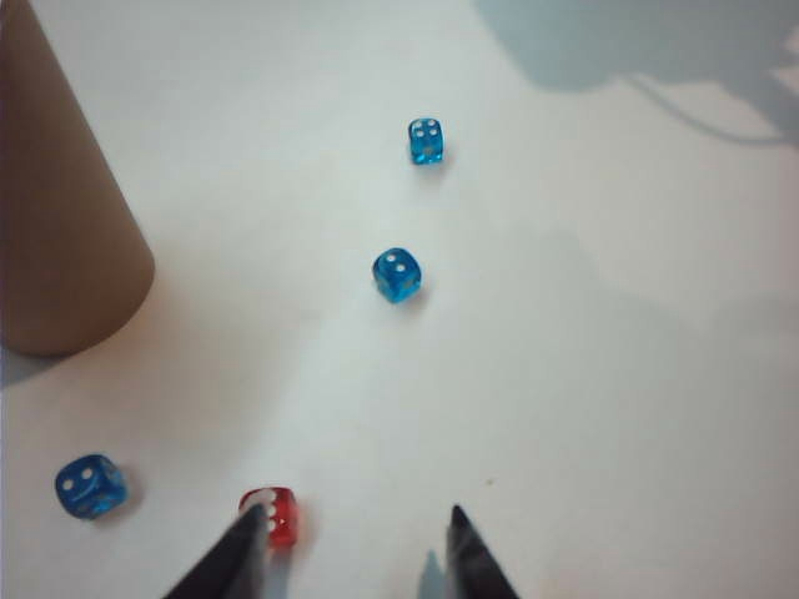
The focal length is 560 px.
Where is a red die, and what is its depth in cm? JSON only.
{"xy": [279, 502], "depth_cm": 13.4}
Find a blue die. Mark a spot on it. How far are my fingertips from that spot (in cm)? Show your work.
Where the fingertips would meet: pixel (354, 528), depth ≈ 9.5 cm
Blue die: pixel (90, 486), depth ≈ 13.8 cm
Ahead = object depth - fingertip depth = 13.8 - 9.5 = 4.3 cm
Right of the fingertips ≈ -6.8 cm
Down from the fingertips ≈ 0.7 cm
Straight-line distance = sqrt(ahead^2 + right^2 + down^2) = sqrt(4.3^2 + (-6.8)^2 + 0.7^2) = 8.1 cm
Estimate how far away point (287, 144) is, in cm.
21.8
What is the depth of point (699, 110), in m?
0.216
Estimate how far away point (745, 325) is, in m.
0.166
